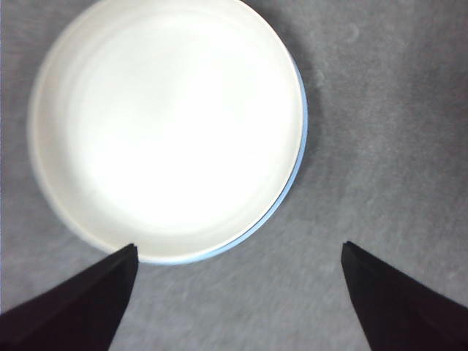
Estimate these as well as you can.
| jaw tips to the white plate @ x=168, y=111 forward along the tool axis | 16.7 cm |
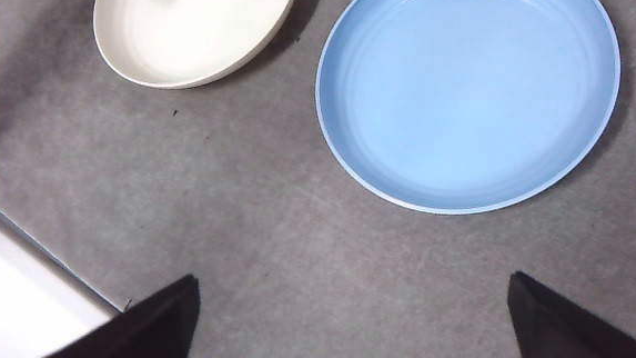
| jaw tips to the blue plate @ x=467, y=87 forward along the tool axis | 24.6 cm |
